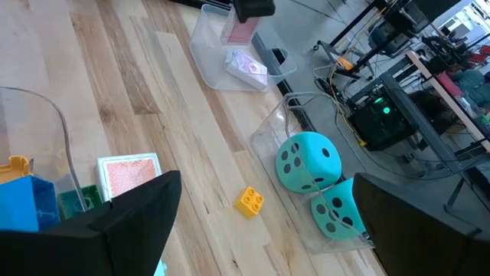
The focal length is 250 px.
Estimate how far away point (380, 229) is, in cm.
8.9
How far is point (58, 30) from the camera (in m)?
0.35
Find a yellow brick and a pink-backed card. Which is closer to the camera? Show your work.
Yellow brick: pixel (249, 202), depth ≈ 35.2 cm
Pink-backed card: pixel (126, 171), depth ≈ 28.2 cm
Comparison: 28.2 < 35.2
Answer: pink-backed card
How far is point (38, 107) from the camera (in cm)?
28.2
